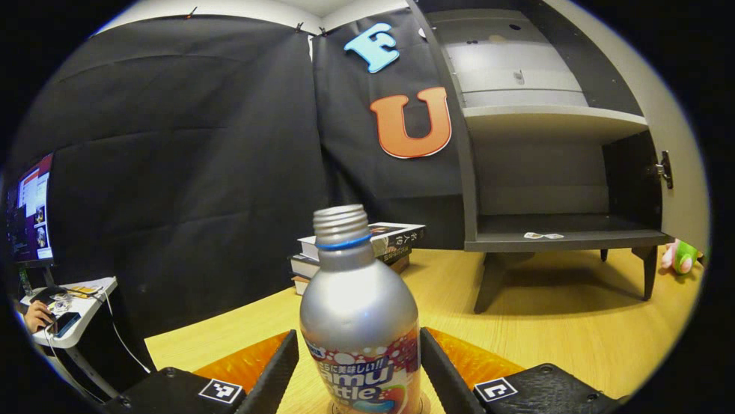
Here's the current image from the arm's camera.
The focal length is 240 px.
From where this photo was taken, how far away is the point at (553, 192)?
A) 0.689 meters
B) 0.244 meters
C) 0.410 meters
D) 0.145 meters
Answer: C) 0.410 meters
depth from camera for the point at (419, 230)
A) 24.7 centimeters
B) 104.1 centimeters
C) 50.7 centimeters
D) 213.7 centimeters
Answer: C) 50.7 centimeters
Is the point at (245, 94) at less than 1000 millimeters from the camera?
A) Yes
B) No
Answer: A) Yes
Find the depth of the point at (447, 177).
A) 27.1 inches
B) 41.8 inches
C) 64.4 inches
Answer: A) 27.1 inches
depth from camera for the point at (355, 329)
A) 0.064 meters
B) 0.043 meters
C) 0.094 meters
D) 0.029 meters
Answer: C) 0.094 meters
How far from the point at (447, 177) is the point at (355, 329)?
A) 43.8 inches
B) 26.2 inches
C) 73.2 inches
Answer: B) 26.2 inches
